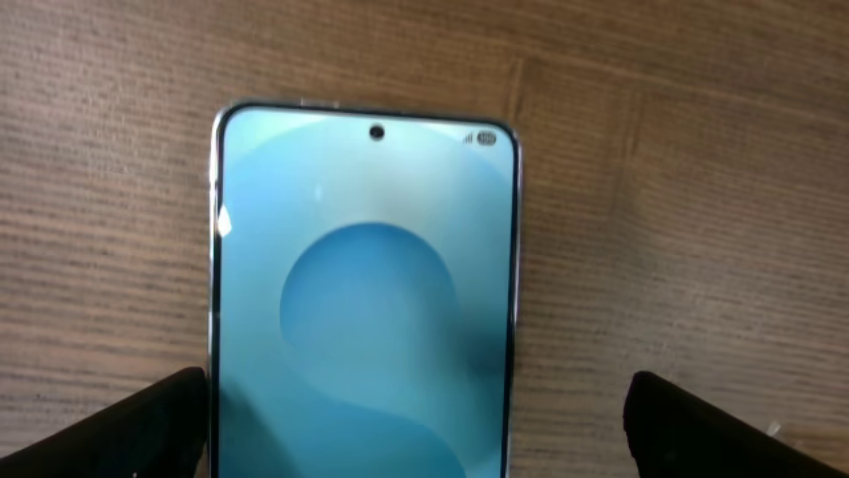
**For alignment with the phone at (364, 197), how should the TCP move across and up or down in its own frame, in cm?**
left 1.3, up 3.8

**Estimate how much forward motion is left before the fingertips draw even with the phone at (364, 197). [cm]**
2.2

